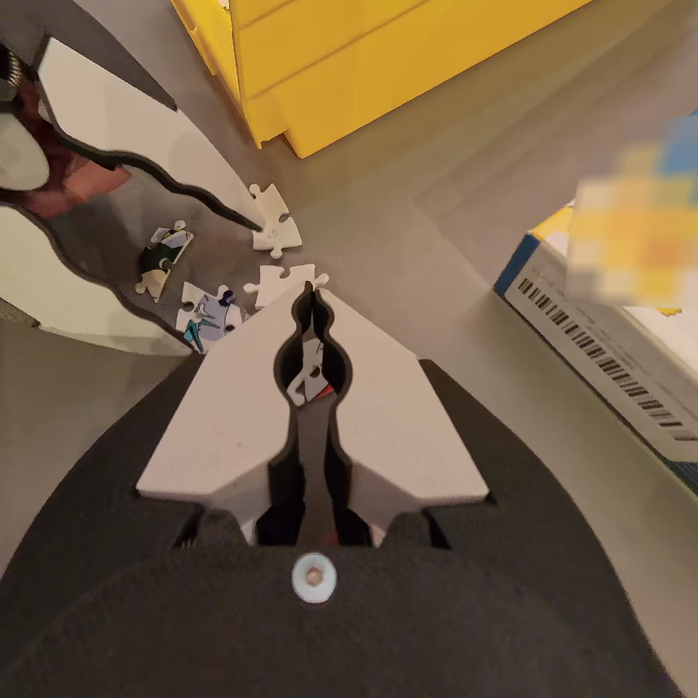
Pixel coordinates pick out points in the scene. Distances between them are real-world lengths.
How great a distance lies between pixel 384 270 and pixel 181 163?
9.7 cm

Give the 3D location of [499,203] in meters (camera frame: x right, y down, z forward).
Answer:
(0.068, -0.069, 0.174)

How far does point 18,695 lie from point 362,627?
3.8 centimetres

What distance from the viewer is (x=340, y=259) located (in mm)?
176

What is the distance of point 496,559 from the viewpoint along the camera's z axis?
0.061m

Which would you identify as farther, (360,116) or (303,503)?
(360,116)

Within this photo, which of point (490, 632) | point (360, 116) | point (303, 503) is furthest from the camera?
point (360, 116)

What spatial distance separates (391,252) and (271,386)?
111 mm

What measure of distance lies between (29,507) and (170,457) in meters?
0.157

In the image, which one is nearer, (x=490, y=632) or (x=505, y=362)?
(x=490, y=632)

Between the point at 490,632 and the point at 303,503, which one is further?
the point at 303,503

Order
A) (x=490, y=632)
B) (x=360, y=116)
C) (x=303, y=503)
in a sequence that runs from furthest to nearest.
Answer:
(x=360, y=116), (x=303, y=503), (x=490, y=632)

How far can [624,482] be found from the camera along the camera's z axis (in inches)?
5.68

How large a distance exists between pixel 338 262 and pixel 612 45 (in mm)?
174

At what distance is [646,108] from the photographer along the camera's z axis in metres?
0.177

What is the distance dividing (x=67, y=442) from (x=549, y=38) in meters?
0.317

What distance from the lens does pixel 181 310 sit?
0.175 m

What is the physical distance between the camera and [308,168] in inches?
7.48

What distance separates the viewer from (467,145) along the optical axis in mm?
183

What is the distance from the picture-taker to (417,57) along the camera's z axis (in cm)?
16.5

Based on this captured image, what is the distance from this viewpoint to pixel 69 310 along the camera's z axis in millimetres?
123

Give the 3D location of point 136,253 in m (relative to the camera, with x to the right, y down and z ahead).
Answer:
(-0.118, -0.053, 0.189)

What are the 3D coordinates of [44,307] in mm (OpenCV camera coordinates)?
(-108, -15, 118)
